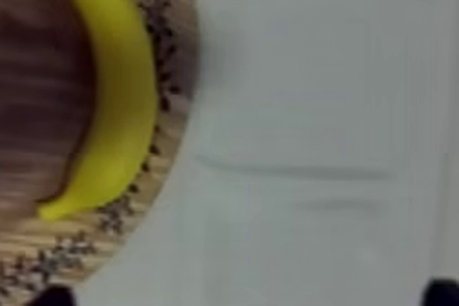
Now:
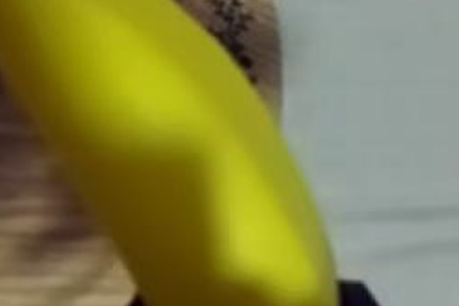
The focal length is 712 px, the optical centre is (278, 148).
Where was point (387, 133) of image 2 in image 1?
[289, 105]
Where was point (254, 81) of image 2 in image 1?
[172, 48]
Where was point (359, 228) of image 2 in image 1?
[264, 185]
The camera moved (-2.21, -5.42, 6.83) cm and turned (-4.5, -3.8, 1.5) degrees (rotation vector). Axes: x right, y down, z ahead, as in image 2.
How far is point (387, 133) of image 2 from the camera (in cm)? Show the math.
Same point in image 1: (289, 105)
Lens distortion: small
Without the rotation = (289, 105) rotated by (4.5, 3.8, -1.5) degrees = (335, 47)
Disparity in y = 47 - 133 = -86 px
Pixels from centre = 47 - 148 = -101 px
Depth = (focal length * move down - pixels from centre * move ahead) / disparity = (712 * (-5.42) - (-101) * 6.83) / (-86) = (-3859.04 - (-689.83)) / (-86) = -3169.21 / (-86) = 36.9 cm
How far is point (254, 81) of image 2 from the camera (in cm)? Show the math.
Same point in image 1: (172, 48)
Lens distortion: small
Without the rotation = (172, 48) rotated by (4.5, 3.8, -1.5) degrees = (215, -7)
Disparity in y = -7 - 81 = -88 px
Pixels from centre = -7 - 148 = -155 px
Depth = (focal length * move down - pixels from centre * move ahead) / disparity = (712 * (-5.42) - (-155) * 6.83) / (-88) = (-3859.04 - (-1058.65)) / (-88) = -2800.39 / (-88) = 31.8 cm
